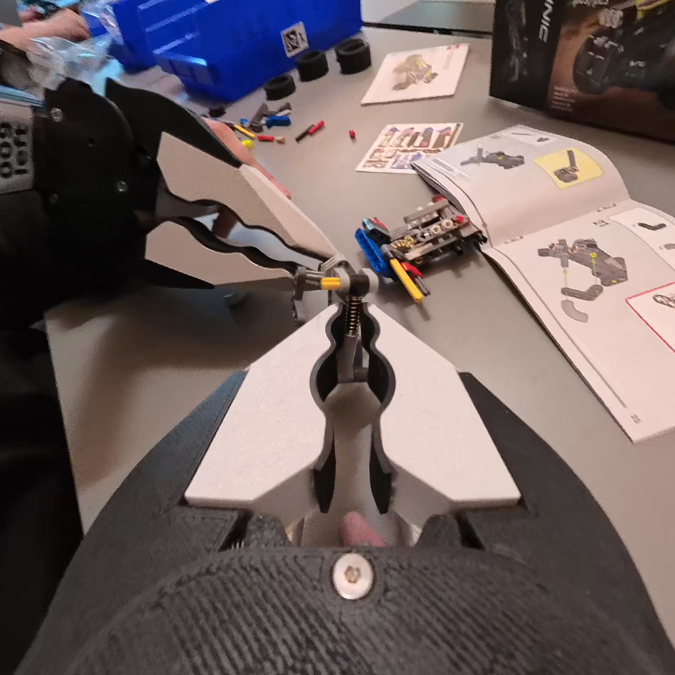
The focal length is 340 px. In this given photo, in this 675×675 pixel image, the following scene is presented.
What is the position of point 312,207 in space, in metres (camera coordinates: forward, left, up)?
(0.304, 0.020, 0.114)

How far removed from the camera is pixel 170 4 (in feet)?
1.831

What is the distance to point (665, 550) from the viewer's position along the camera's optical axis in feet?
0.393

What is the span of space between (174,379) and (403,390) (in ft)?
0.609

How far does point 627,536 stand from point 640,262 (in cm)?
14.4

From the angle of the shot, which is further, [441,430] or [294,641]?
[441,430]

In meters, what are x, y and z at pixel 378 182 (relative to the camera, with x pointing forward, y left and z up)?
(0.301, -0.038, 0.136)

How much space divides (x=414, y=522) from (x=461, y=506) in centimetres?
1.4

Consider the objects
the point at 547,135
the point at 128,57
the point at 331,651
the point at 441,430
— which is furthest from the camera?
the point at 128,57

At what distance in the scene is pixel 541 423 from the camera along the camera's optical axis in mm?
155

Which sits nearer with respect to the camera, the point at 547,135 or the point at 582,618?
the point at 582,618

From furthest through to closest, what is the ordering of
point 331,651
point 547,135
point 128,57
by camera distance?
point 128,57, point 547,135, point 331,651

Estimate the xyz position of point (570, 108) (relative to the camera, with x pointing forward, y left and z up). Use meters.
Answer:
(0.275, -0.194, 0.189)

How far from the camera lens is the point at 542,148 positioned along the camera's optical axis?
0.249 meters

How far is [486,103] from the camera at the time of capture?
0.335 m

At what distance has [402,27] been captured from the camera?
21.00 inches

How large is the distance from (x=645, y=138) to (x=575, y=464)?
26.5 centimetres

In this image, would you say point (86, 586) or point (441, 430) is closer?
point (86, 586)

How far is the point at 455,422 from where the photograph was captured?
78 millimetres

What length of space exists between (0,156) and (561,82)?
0.371 m

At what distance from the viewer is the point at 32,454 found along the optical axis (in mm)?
212

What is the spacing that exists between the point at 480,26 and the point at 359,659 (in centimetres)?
64.6

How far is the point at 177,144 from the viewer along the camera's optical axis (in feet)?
0.548
